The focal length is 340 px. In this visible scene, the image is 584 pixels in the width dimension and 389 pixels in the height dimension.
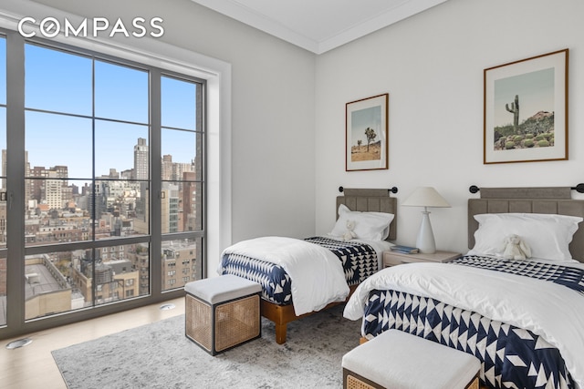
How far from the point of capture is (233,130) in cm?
381

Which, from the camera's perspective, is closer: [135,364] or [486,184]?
[135,364]

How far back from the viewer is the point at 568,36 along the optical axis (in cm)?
271

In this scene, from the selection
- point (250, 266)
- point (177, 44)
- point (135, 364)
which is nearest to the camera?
point (135, 364)

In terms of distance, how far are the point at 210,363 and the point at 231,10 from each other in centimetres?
331

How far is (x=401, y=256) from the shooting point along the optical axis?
3.18m

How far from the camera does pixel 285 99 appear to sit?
4.34m

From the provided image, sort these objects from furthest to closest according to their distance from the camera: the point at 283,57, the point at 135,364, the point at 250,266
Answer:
the point at 283,57
the point at 250,266
the point at 135,364

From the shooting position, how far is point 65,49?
2934mm

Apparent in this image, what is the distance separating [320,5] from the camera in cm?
361

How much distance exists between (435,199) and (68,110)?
3.36m

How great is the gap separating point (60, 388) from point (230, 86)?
2.99 meters

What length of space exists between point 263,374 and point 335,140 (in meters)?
3.09

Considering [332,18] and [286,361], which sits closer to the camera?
[286,361]

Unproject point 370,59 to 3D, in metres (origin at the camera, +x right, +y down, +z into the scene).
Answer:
(0.94, -1.60, 4.06)

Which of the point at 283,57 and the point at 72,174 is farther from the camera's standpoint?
the point at 283,57

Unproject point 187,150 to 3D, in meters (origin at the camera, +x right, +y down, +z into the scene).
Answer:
(-1.14, -0.48, 3.74)

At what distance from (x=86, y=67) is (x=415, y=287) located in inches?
127

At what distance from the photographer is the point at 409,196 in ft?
11.4

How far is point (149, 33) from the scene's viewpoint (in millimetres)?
3160

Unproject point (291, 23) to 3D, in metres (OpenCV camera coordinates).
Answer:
(-0.01, -1.99, 3.97)

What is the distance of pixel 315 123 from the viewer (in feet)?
15.5

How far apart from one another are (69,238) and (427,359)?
9.64 feet
